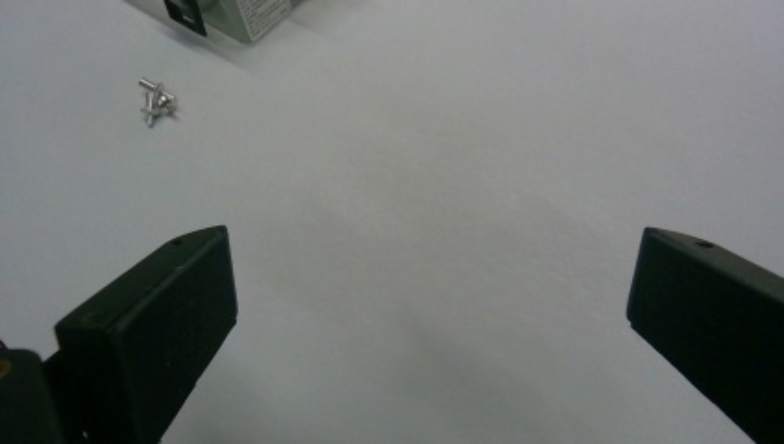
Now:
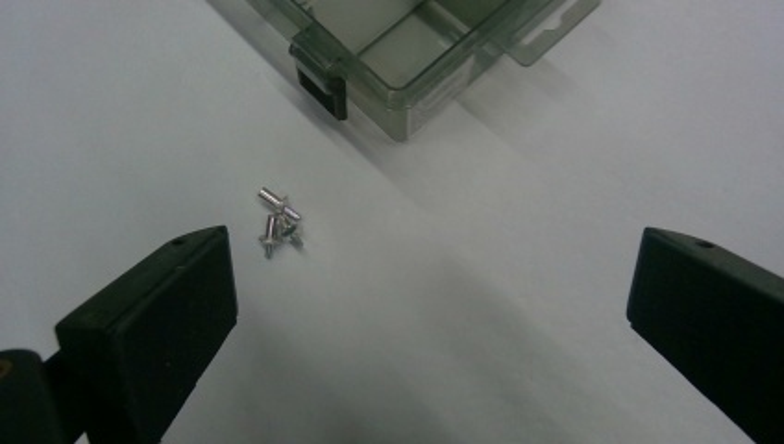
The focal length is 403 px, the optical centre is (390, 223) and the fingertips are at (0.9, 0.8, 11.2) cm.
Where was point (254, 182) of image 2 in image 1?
[137, 80]
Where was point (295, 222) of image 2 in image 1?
[170, 99]
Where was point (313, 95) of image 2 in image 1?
[180, 22]
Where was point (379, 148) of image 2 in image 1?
[233, 52]
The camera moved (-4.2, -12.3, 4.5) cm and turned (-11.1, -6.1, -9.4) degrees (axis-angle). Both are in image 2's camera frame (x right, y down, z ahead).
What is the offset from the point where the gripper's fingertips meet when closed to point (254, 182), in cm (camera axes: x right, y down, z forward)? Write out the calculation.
Same point in image 1: (137, 80)
Lens distortion: small
With the camera's turn undone = (137, 80) rotated by (11.1, 6.1, 9.4) degrees = (205, -43)
Shift in y = -43 - 182 = -225 px
Pixels from centre = -43 - 223 = -266 px
Depth = (focal length * move down - pixels from centre * move ahead) / shift = (403 * (-12.3) - (-266) * 4.5) / (-225) = (-4956.9 - (-1197)) / (-225) = -3759.9 / (-225) = 16.7 cm
Right of the camera = (x - centre x) * depth / focal length = (254 - 390) * 16.7 / 403 = -5.6 cm
Down from the camera = (y - centre y) * depth / focal length = (182 - 223) * 16.7 / 403 = -1.7 cm
From the fingertips = (right, down, depth) - fingertips = (-5.6, -1.7, 16.7) - (0.9, 0.8, 11.2) = (-6.5, -2.5, 5.5) cm
Between the fingers? no
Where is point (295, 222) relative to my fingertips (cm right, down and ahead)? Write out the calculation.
Same point in image 1: (170, 99)
Lens distortion: small
With the camera's turn undone = (170, 99) rotated by (11.1, 6.1, 9.4) degrees = (236, -17)
Shift in y = -17 - 222 = -239 px
Pixels from centre = -17 - 223 = -240 px
Depth = (focal length * move down - pixels from centre * move ahead) / shift = (403 * (-12.3) - (-240) * 4.5) / (-239) = (-4956.9 - (-1080)) / (-239) = -3876.9 / (-239) = 16.2 cm
Right of the camera = (x - centre x) * depth / focal length = (295 - 390) * 16.2 / 403 = -3.8 cm
Down from the camera = (y - centre y) * depth / focal length = (222 - 223) * 16.2 / 403 = 0.0 cm
From the fingertips = (right, down, depth) - fingertips = (-3.8, 0.0, 16.2) - (0.9, 0.8, 11.2) = (-4.7, -0.8, 5.0) cm
Between the fingers? no
